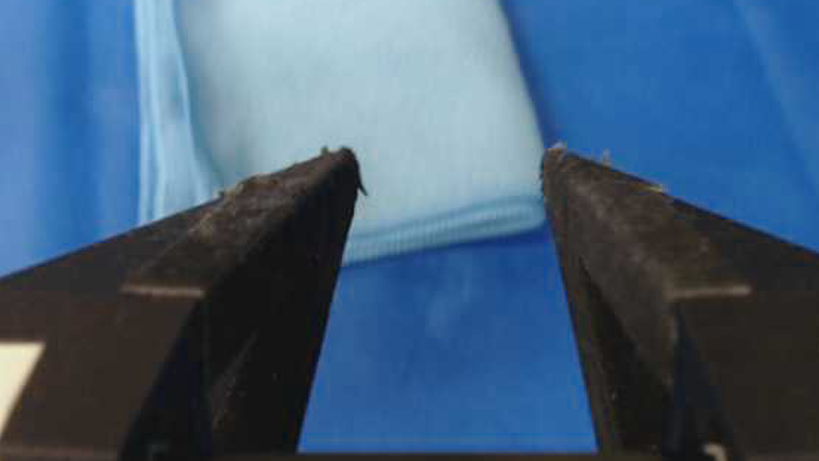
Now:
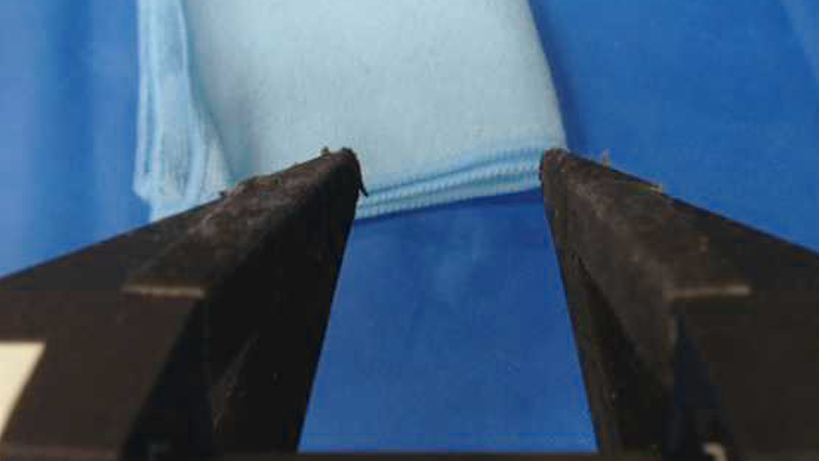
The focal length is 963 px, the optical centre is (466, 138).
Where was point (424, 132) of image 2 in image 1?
[416, 177]
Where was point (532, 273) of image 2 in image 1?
[521, 312]
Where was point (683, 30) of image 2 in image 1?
[661, 75]
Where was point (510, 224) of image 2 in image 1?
[499, 264]
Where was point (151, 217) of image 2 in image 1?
hidden
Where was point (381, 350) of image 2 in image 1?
[378, 388]
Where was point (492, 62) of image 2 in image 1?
[481, 109]
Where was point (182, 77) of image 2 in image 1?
[184, 125]
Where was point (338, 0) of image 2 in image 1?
[332, 49]
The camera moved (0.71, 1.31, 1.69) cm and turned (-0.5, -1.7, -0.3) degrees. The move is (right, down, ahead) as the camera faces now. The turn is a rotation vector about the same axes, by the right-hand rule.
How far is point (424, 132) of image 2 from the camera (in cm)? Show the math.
Same point in image 1: (416, 177)
Lens distortion: small
With the camera's turn undone = (416, 177) rotated by (0.5, 1.7, 0.3) degrees = (444, 168)
Disparity in y = 168 - 132 = 36 px
Pixels from centre = 168 - 138 = 30 px
Depth = (focal length · move down - pixels from centre · move ahead) / disparity = (963 · 1.31 - 30 · 1.69) / 36 = (1261.53 - 50.7) / 36 = 1210.83 / 36 = 33.6 cm
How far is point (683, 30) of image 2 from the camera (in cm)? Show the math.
Same point in image 1: (661, 75)
Lens distortion: small
With the camera's turn undone = (661, 75) rotated by (0.5, 1.7, 0.3) degrees = (691, 67)
Disparity in y = 67 - 30 = 37 px
Pixels from centre = 67 - 138 = -71 px
Depth = (focal length · move down - pixels from centre · move ahead) / disparity = (963 · 1.31 - (-71) · 1.69) / 37 = (1261.53 - (-119.99)) / 37 = 1381.52 / 37 = 37.3 cm
